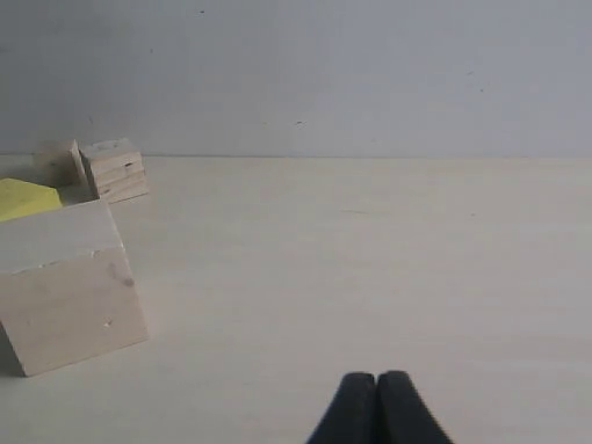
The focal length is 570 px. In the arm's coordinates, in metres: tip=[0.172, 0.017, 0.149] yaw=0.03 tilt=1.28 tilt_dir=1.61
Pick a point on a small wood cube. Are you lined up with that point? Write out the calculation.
Small wood cube: at (71, 310)
Going straight down, the gripper lands: below the image
Gap right in the image ≈ -0.196 m
Gap up in the image ≈ 0.203 m
Image right, in the arm's axes = (cos(yaw), sin(yaw)) = (cos(0.03), sin(0.03)) = (1.000, 0.030)
Image up, in the arm's axes = (-sin(yaw), cos(yaw)) = (-0.030, 1.000)
Move = gap right · image right + gap up · image up = -0.196 · (1.000, 0.030) + 0.203 · (-0.030, 1.000) = (-0.202, 0.197) m
Goal = tip + move = (0.172, 0.017) + (-0.202, 0.197) = (-0.030, 0.214) m
Distance to move = √((-0.202)² + 0.197²) = 0.282 m
Lined up (within 0.02 m)? 0.282 ≥ 0.02, so no
